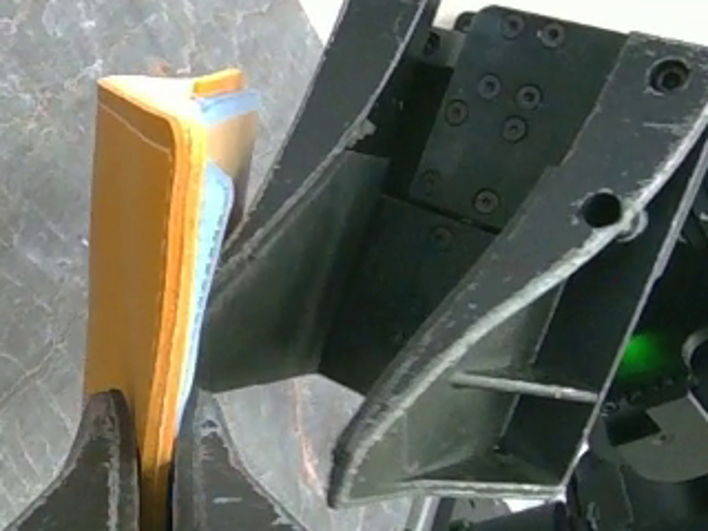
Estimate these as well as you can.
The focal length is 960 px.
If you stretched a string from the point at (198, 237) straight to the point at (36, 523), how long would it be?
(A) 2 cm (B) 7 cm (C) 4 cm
(C)
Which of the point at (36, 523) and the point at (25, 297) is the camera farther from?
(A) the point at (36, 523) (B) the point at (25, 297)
(B)
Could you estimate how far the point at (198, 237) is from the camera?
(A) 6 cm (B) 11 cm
(B)
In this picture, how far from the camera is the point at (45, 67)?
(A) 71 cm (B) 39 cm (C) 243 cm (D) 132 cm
(B)
